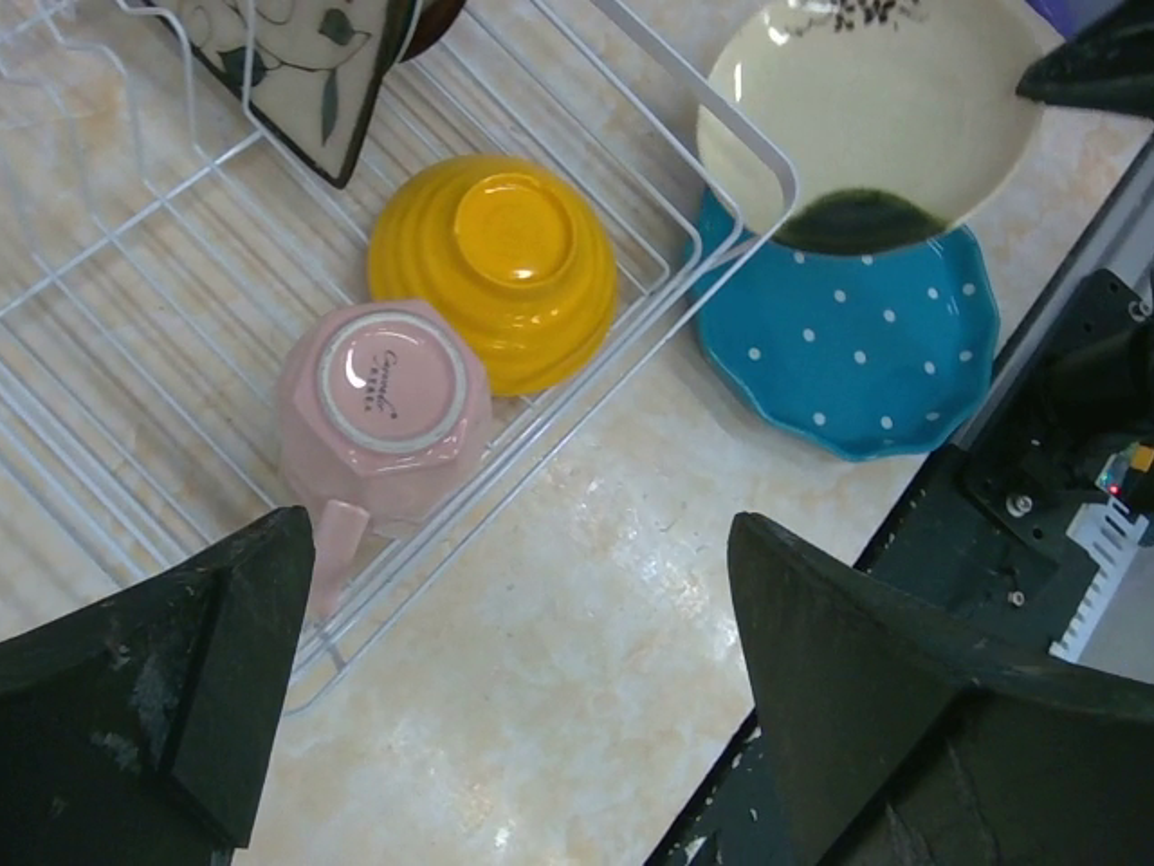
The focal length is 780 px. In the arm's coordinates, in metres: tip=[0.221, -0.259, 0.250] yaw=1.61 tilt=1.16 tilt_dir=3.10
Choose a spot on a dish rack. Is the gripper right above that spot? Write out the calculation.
Dish rack: at (9, 172)
Where the gripper would land: (415, 610)
Error right in the picture ~ -0.206 m
Error up in the picture ~ 0.202 m
Picture right, in the arm's axes = (cos(yaw), sin(yaw)) = (cos(1.61), sin(1.61)) = (-0.039, 0.999)
Picture up, in the arm's axes = (-sin(yaw), cos(yaw)) = (-0.999, -0.039)
Move = error right * picture right + error up * picture up = -0.206 * (-0.039, 0.999) + 0.202 * (-0.999, -0.039) = (-0.194, -0.214) m
New position = tip + move = (0.221, -0.259) + (-0.194, -0.214) = (0.027, -0.473) m
Distance to move = sqrt((-0.194)**2 + (-0.214)**2) = 0.289 m
Lined up (within 0.02 m)? 0.289 >= 0.02, so no
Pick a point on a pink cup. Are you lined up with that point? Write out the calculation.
Pink cup: at (381, 383)
Where the gripper would land: (415, 610)
Error right in the picture ~ -0.025 m
Error up in the picture ~ 0.062 m
Picture right, in the arm's axes = (cos(yaw), sin(yaw)) = (cos(1.61), sin(1.61)) = (-0.039, 0.999)
Picture up, in the arm's axes = (-sin(yaw), cos(yaw)) = (-0.999, -0.039)
Move = error right * picture right + error up * picture up = -0.025 * (-0.039, 0.999) + 0.062 * (-0.999, -0.039) = (-0.061, -0.027) m
New position = tip + move = (0.221, -0.259) + (-0.061, -0.027) = (0.160, -0.286) m
Distance to move = sqrt((-0.061)**2 + (-0.027)**2) = 0.067 m
Lined up (within 0.02 m)? 0.067 >= 0.02, so no
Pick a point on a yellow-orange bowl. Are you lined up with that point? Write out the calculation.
Yellow-orange bowl: at (487, 244)
Where the gripper would land: (415, 610)
Error right in the picture ~ 0.019 m
Error up in the picture ~ 0.152 m
Picture right, in the arm's axes = (cos(yaw), sin(yaw)) = (cos(1.61), sin(1.61)) = (-0.039, 0.999)
Picture up, in the arm's axes = (-sin(yaw), cos(yaw)) = (-0.999, -0.039)
Move = error right * picture right + error up * picture up = 0.019 * (-0.039, 0.999) + 0.152 * (-0.999, -0.039) = (-0.153, 0.013) m
New position = tip + move = (0.221, -0.259) + (-0.153, 0.013) = (0.068, -0.246) m
Distance to move = sqrt((-0.153)**2 + 0.013**2) = 0.154 m
Lined up (within 0.02 m)? 0.154 >= 0.02, so no
